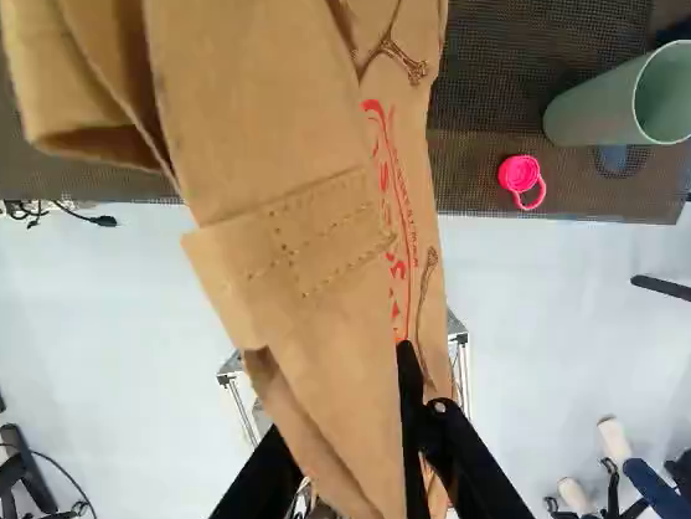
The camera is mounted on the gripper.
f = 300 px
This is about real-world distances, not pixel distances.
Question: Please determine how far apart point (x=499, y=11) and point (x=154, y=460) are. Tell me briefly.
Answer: Roughly 2036 mm.

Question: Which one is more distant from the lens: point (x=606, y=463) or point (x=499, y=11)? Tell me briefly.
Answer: I'd go with point (x=606, y=463).

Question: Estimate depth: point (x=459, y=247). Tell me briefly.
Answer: About 1127 mm from the camera.

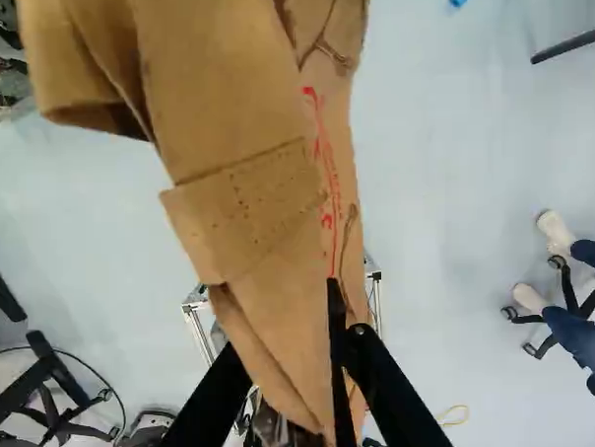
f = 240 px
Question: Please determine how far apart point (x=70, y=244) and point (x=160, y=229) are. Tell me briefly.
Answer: Roughly 467 mm.

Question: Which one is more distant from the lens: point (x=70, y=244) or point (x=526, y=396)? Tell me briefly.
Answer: I'd go with point (x=526, y=396).

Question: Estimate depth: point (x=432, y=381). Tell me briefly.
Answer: About 1489 mm from the camera.

